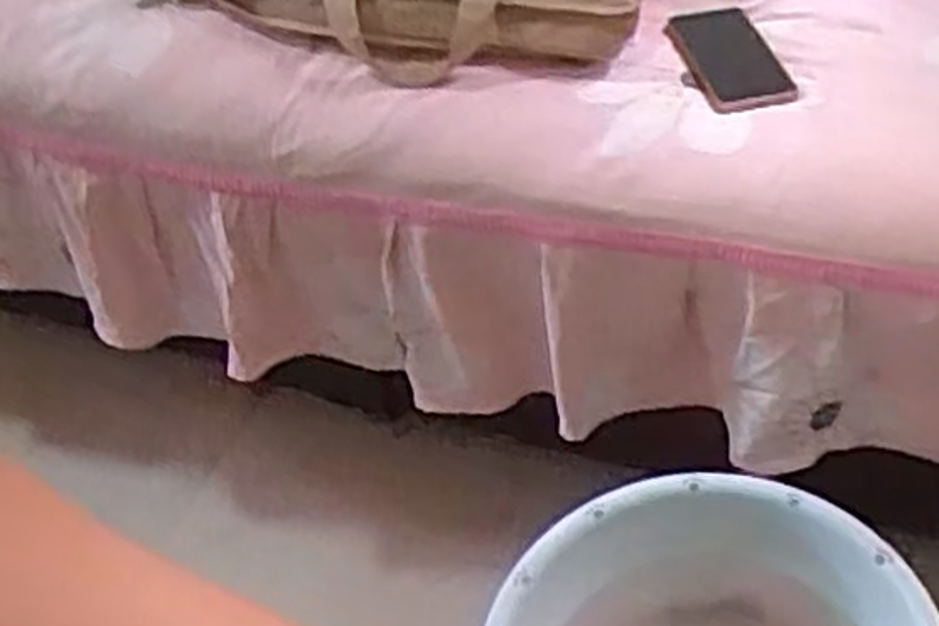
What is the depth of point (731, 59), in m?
1.080
